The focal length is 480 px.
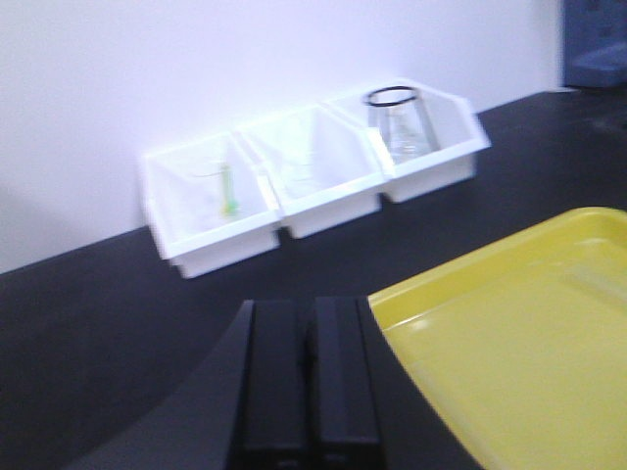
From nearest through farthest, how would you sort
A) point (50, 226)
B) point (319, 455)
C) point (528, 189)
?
point (319, 455) → point (528, 189) → point (50, 226)

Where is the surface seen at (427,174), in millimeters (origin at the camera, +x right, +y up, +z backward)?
(178, 56, -698)

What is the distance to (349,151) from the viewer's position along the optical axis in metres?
0.723

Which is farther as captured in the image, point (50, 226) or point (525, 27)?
point (525, 27)

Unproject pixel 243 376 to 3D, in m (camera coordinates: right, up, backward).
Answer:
(-0.011, -0.029, -0.086)

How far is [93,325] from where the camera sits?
1.993ft

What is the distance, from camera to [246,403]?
3.26 inches

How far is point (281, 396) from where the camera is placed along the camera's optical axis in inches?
3.37

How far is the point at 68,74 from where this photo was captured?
2.271ft

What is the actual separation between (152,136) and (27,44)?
203 millimetres

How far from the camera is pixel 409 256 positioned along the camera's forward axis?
59.6 cm

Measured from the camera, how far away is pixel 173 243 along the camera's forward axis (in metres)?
0.608

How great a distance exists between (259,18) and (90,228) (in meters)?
0.432

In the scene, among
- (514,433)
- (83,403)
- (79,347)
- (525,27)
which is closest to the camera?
(514,433)

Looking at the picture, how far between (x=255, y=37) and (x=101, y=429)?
57.3 cm

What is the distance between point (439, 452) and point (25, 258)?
853mm

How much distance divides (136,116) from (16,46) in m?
0.176

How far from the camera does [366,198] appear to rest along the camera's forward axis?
0.682 meters

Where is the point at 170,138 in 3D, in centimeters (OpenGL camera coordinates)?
(-21.4, 12.1, -77.5)

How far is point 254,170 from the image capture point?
0.639 m

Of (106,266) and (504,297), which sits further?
(106,266)

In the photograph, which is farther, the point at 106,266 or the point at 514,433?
the point at 106,266

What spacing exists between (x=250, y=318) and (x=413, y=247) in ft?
1.716
